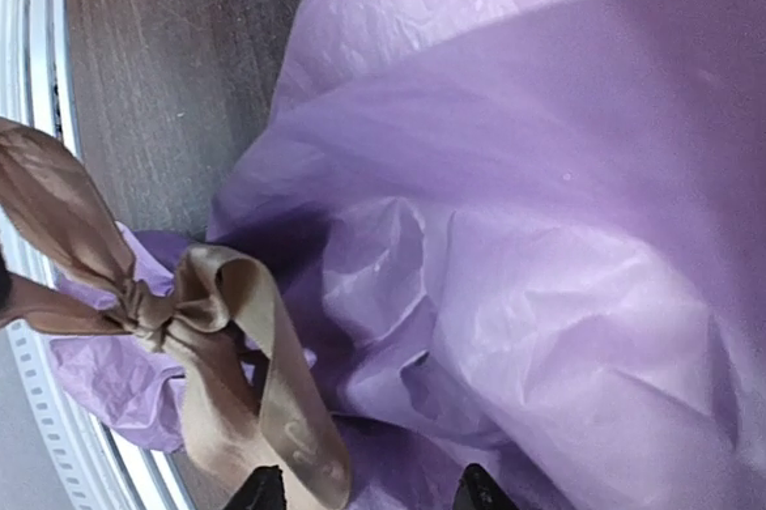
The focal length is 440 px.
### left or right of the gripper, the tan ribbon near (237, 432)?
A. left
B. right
A

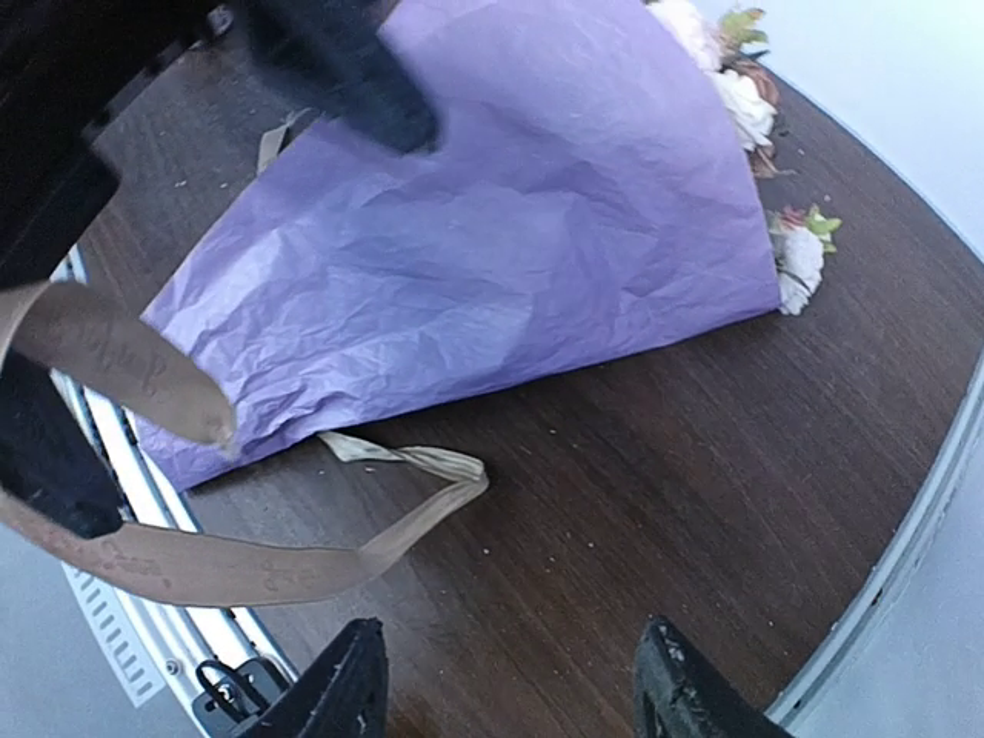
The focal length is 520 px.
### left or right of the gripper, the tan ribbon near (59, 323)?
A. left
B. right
A

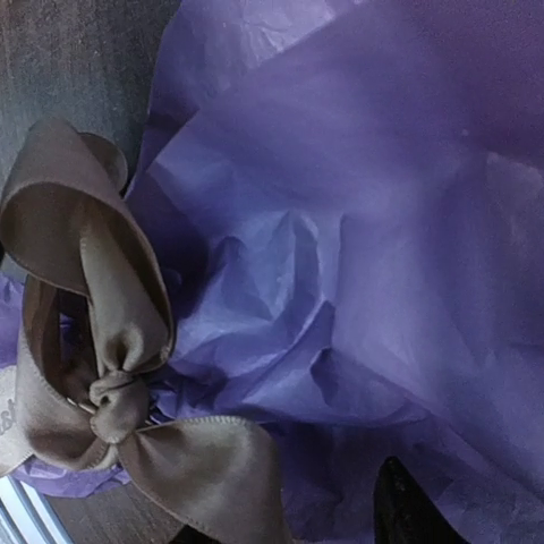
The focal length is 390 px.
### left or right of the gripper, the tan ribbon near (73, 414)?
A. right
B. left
B

